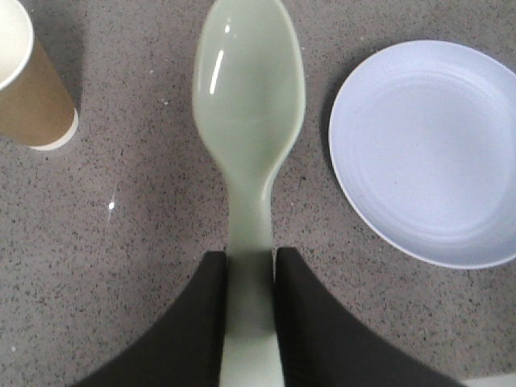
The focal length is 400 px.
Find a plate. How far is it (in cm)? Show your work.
Position in the image: (423, 118)
Edge pixels: (422, 40), (422, 260)
Span in pixels = 260 - 40 = 220 px
True span ≈ 21.9 cm
Distance from the camera = focal length × true span / span in pixels = 400 × 21.9 / 220 = 39.8 cm
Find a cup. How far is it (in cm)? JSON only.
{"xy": [38, 113], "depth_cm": 31.4}
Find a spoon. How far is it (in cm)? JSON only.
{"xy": [247, 74], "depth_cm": 14.6}
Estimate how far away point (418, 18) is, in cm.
45.0
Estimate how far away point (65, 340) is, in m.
0.329
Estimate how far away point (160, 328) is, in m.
0.077
